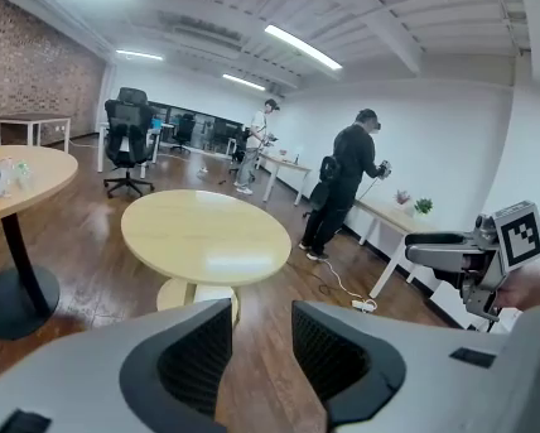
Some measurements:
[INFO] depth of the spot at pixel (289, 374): 2.9 feet
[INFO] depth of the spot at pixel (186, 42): 9.0 feet
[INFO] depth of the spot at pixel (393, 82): 7.2 feet
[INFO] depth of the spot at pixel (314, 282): 5.5 feet
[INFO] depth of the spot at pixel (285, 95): 16.7 feet
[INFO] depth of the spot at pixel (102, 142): 7.0 feet
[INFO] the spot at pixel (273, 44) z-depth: 8.4 feet
